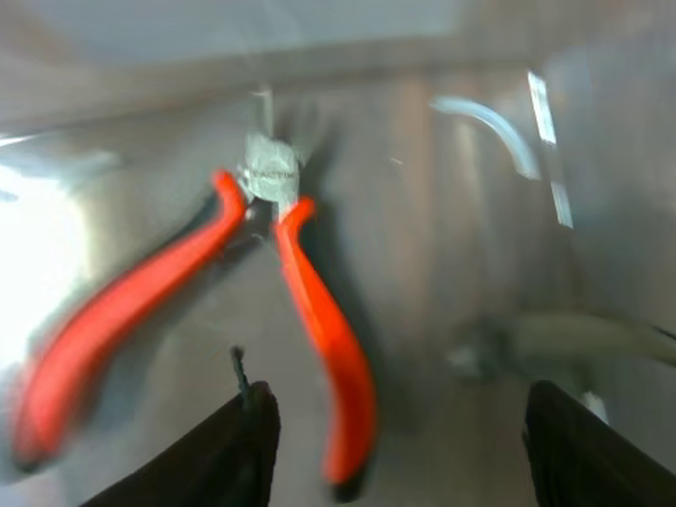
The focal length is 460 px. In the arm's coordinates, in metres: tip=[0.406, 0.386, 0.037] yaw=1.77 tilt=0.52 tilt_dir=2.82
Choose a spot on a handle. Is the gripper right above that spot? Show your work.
Handle: at (83, 345)
Spot straight below the gripper: (366, 377)
Offset right in the image ≈ -0.071 m
Offset up in the image ≈ 0.011 m
Image right, in the arm's axes = (cos(yaw), sin(yaw)) = (cos(1.77), sin(1.77)) = (-0.198, 0.980)
Image up, in the arm's axes = (-sin(yaw), cos(yaw)) = (-0.980, -0.198)
Move = offset right × image right + offset up × image up = -0.071 × (-0.198, 0.980) + 0.011 × (-0.980, -0.198) = (0.003, -0.072) m
Target = tip + move = (0.406, 0.386) + (0.003, -0.072) = (0.409, 0.314) m
Distance to move = √(0.003² + (-0.072)²) = 0.072 m
Lined up (within 0.02 m)? 0.072 ≥ 0.02, so no
